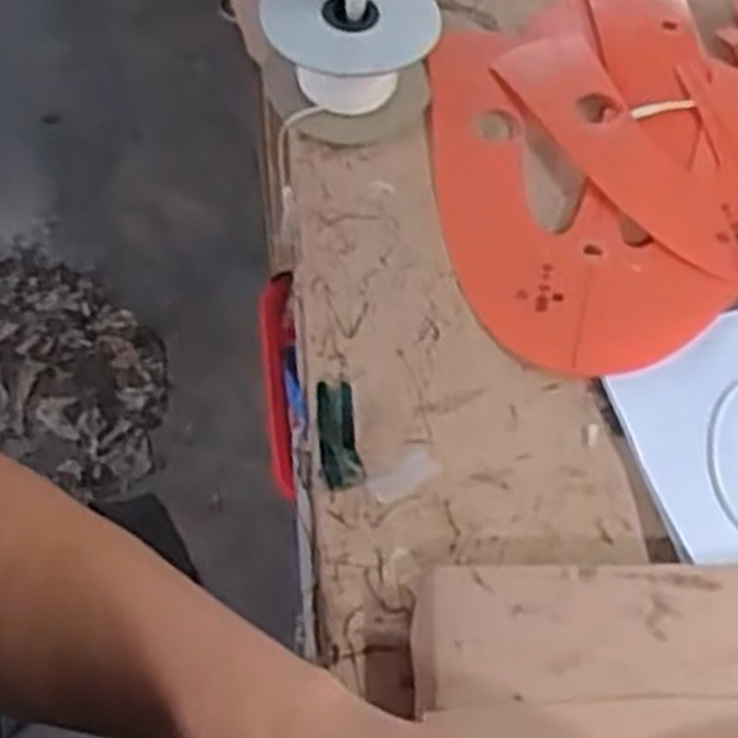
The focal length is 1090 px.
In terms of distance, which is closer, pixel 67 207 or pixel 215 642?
pixel 215 642

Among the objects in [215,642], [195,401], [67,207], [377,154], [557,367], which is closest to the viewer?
[215,642]

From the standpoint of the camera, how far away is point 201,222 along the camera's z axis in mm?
1426

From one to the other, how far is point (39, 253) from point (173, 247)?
0.164 meters

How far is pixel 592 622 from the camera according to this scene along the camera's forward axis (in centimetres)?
42.8

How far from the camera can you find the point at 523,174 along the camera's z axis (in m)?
0.574

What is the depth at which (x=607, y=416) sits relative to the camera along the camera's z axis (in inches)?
19.76

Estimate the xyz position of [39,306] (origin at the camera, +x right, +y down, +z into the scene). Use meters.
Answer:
(-0.403, -0.076, 1.368)

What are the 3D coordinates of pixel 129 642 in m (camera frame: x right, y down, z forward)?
(-0.087, 0.100, 0.399)

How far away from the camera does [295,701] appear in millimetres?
389

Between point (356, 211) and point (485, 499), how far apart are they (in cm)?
17.0

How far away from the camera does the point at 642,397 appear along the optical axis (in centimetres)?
50.0

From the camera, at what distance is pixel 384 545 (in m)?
0.467

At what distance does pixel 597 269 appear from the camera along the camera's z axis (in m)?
0.540

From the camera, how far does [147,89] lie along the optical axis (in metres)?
1.567

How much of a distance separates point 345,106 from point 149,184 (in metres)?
0.869

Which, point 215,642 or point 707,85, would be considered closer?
point 215,642

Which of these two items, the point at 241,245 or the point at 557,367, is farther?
the point at 241,245

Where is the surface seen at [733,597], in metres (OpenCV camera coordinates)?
(0.149, 0.093, 0.432)

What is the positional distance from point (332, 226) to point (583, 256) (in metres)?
0.128

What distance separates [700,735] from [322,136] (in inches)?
13.93

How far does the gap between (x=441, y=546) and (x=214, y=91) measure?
1.188 metres

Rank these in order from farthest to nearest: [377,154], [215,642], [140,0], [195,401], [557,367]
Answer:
[140,0]
[195,401]
[377,154]
[557,367]
[215,642]
